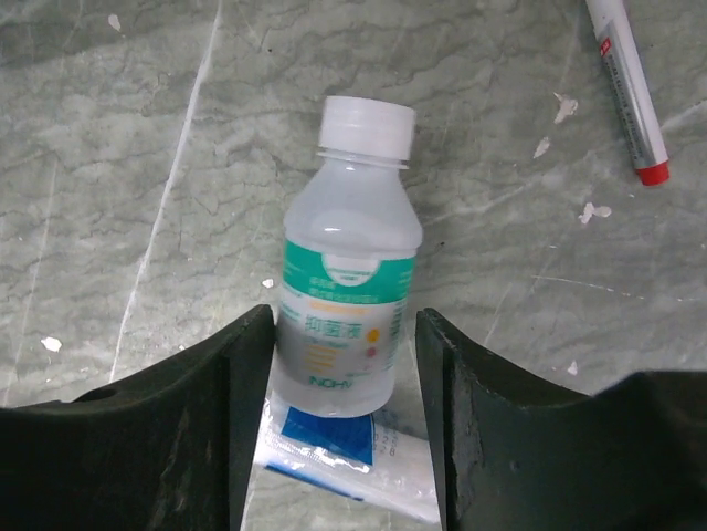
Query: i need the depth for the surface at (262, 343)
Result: Roughly 135 mm.
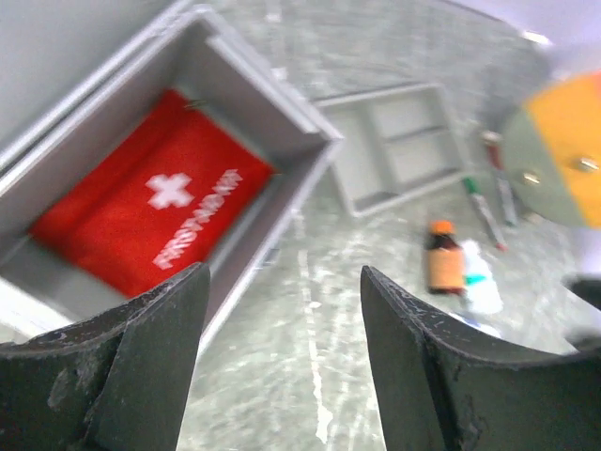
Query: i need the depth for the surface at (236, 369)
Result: Roughly 375 mm.
